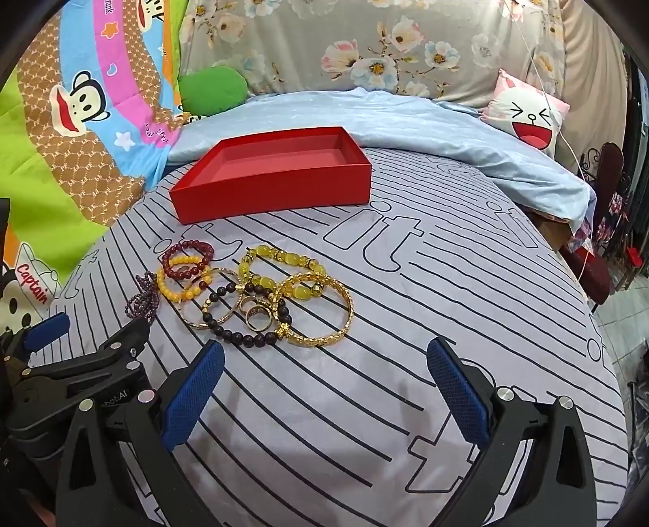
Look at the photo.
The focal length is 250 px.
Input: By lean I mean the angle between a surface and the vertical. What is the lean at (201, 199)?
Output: 2°
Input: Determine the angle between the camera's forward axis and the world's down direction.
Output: 47°
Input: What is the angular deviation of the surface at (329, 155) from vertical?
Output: 87°
